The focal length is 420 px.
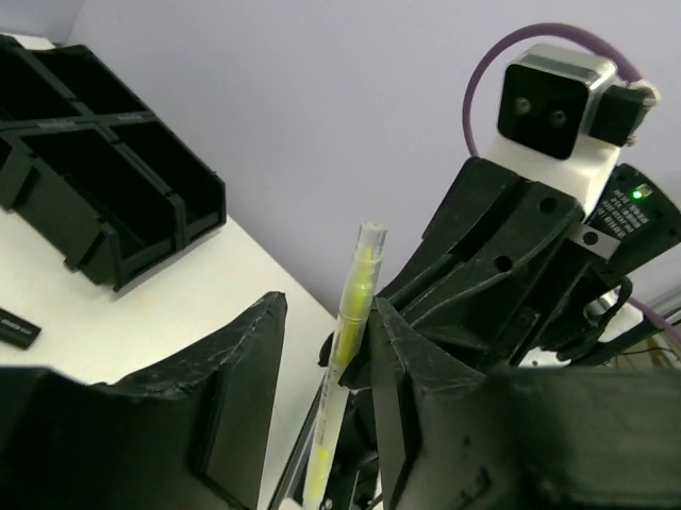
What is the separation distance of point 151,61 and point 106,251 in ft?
1.425

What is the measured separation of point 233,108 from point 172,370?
68.9 cm

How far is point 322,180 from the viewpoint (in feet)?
2.320

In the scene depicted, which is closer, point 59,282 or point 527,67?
point 527,67

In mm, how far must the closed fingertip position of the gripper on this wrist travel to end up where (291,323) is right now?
514

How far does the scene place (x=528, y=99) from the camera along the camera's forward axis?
0.189 metres

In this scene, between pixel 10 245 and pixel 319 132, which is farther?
pixel 319 132

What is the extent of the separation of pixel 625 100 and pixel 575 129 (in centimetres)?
2.0

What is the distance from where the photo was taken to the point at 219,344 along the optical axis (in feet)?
0.313

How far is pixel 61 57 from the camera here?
562 mm

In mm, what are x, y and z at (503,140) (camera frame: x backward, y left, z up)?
(-208, -82, 59)

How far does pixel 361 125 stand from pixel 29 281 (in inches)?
19.02

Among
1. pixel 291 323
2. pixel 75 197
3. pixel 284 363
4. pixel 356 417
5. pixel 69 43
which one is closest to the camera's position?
pixel 75 197

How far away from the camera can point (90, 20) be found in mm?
693

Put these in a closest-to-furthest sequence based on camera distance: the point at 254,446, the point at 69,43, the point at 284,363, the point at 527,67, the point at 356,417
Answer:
the point at 254,446
the point at 527,67
the point at 356,417
the point at 284,363
the point at 69,43

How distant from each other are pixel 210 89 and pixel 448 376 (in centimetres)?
72.5

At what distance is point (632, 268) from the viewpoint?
0.238 meters

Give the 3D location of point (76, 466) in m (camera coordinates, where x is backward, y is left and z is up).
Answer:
(-0.041, 0.026, -0.021)

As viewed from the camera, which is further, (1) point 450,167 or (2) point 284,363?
(1) point 450,167

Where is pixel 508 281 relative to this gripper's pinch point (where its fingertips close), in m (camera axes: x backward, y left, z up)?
(-0.037, -0.081, 0.007)

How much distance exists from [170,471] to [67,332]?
16.36 inches

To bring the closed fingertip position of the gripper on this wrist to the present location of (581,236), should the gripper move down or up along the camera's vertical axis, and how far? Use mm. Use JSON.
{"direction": "up", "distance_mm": 27}

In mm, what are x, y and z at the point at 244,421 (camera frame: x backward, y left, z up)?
(-95, 22, -37)

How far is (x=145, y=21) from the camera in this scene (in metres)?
0.674

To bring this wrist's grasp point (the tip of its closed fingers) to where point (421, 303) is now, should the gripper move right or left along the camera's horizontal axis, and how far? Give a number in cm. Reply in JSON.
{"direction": "right", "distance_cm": 3.8}

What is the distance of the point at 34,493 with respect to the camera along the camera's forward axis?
36mm

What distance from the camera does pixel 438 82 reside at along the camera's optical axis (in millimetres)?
612
